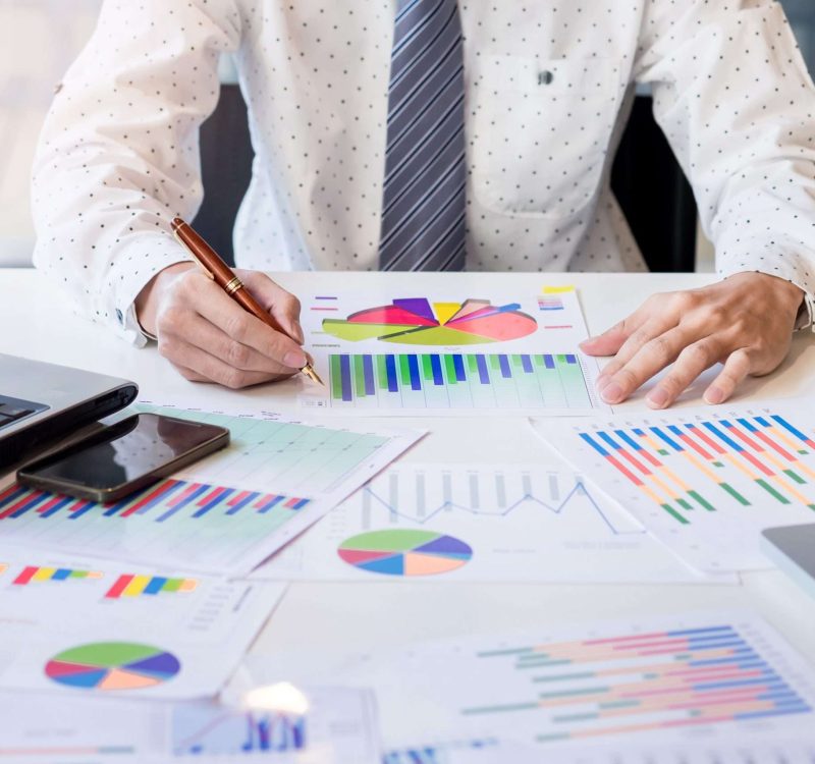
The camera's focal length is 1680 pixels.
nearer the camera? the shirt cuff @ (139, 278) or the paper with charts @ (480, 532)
The paper with charts
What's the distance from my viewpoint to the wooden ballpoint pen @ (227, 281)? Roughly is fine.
97 cm
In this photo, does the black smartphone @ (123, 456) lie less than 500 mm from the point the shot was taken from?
Nope
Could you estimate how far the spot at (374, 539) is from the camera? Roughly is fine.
79 cm
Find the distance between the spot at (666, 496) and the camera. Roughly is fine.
83 cm
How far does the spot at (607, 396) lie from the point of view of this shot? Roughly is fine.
94 cm
